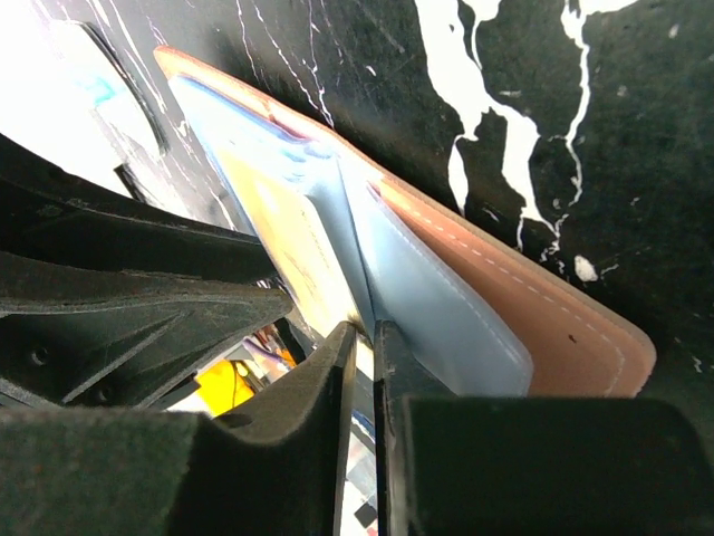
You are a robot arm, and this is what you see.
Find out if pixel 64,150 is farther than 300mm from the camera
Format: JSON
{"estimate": true}
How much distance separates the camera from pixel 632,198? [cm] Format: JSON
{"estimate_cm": 5.9}
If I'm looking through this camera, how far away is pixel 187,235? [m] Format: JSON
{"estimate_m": 0.186}
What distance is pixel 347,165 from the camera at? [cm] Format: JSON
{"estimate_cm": 10.6}
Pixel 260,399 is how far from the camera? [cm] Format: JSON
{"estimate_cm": 8.7}
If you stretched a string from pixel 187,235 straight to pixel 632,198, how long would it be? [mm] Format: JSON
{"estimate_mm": 161}
